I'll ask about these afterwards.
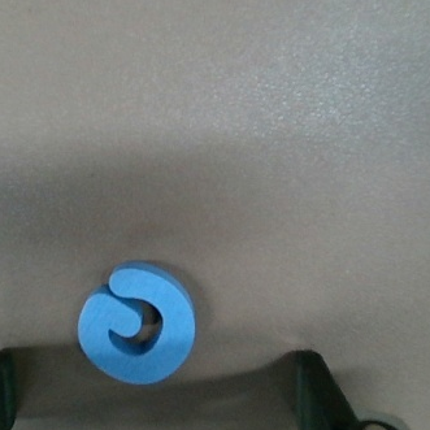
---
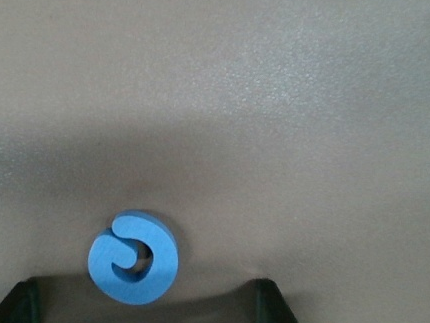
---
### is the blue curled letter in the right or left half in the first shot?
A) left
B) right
A

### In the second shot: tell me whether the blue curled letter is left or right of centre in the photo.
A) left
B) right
A

